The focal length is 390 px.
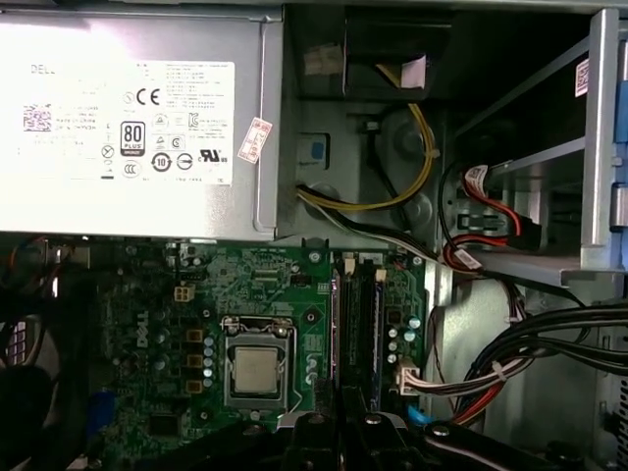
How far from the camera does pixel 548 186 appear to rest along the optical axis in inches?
9.80

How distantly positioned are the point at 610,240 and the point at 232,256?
0.217 metres

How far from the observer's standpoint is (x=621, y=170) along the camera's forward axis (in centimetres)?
13.1

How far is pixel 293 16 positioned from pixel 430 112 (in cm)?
16.8

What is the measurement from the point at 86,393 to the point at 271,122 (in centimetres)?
20.4

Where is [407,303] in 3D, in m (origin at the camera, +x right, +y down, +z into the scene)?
(0.068, 0.045, 0.277)

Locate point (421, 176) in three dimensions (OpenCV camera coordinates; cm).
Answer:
(6.5, -3.9, 23.4)

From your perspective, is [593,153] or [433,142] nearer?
[593,153]

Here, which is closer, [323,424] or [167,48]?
[323,424]

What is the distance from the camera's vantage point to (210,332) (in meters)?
0.278

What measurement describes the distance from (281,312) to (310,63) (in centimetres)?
16.5

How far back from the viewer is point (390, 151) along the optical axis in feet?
0.934

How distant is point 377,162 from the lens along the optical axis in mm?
285

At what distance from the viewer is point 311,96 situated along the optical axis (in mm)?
280

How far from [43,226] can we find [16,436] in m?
0.113

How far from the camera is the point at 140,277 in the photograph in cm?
27.9

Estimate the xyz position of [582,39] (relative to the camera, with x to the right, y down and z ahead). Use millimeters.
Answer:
(98, -73, 140)

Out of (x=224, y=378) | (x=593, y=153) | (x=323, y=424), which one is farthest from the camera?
(x=224, y=378)

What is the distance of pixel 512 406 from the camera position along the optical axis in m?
0.297

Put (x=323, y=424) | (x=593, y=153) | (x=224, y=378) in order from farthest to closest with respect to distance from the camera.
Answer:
(x=224, y=378) → (x=593, y=153) → (x=323, y=424)

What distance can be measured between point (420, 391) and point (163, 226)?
19.1 centimetres

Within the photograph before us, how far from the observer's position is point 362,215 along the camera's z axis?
28.1cm

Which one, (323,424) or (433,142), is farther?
(433,142)
